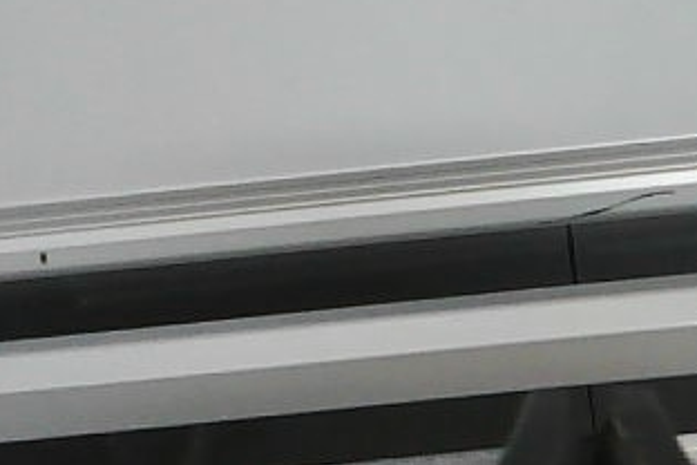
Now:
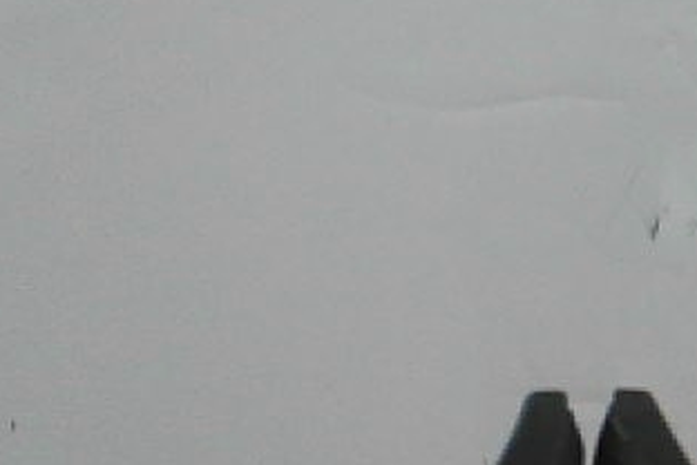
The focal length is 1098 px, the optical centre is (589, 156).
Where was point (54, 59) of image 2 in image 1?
out of view
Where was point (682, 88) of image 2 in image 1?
out of view
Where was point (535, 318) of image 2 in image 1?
out of view
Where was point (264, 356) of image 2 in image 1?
out of view
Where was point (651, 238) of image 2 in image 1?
out of view
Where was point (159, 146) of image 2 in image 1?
out of view
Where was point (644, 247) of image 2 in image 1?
out of view
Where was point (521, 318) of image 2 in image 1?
out of view
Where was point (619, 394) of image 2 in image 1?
on the gripper
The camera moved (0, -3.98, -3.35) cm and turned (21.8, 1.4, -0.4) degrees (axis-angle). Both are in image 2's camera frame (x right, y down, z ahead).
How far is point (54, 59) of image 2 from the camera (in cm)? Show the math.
In image 1: out of view, so can't triangulate
Depth ≈ 24.6 cm
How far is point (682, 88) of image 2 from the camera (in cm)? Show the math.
In image 1: out of view, so can't triangulate
Depth ≈ 25.0 cm
